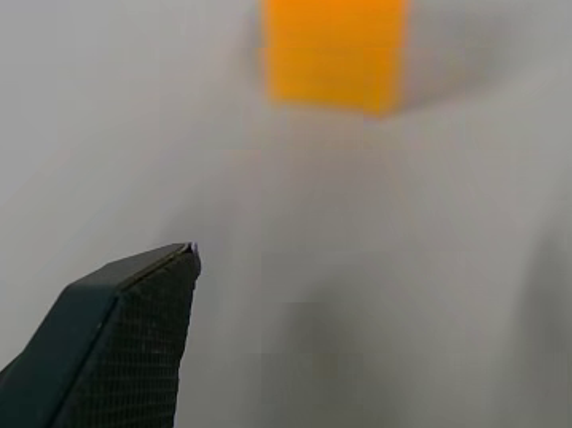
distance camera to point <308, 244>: 0.132 m
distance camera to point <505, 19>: 0.178 m
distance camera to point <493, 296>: 0.124 m
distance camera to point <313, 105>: 0.158 m
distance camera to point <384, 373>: 0.115 m
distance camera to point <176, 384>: 0.087 m
